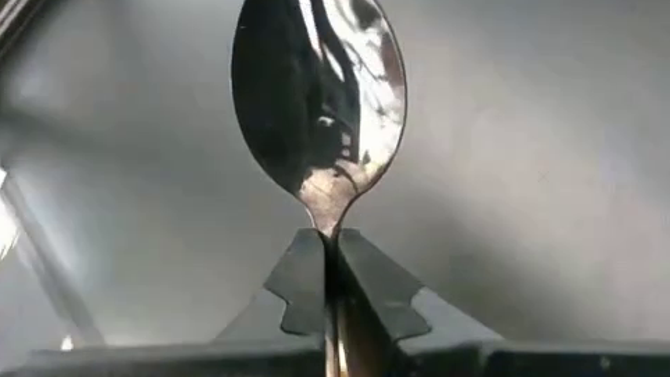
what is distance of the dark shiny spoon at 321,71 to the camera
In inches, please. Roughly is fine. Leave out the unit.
4

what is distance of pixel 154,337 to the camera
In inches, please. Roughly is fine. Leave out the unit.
13

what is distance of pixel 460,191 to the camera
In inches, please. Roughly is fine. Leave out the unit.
11

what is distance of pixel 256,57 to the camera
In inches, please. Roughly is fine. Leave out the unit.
4

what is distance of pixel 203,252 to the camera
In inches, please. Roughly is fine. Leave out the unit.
13

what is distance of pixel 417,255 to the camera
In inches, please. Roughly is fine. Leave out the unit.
11

